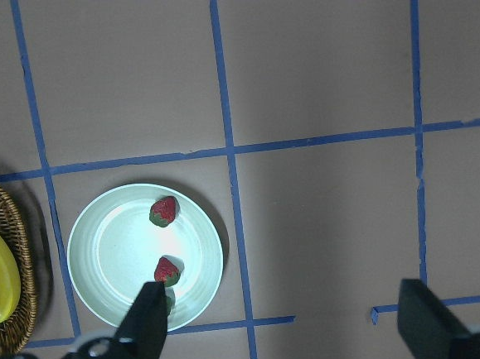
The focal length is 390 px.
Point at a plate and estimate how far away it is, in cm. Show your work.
Location: (106, 248)
Opposite edges: (67, 248), (223, 263)
Apparent span = sqrt((223 - 67)**2 + (263 - 248)**2) = 157 px
True span ~ 19.6 cm
Distance = focal length * true span / apparent span = 390 * 19.6 / 157 = 48.7 cm
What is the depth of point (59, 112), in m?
0.481
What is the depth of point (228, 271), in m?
0.516
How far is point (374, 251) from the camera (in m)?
0.511
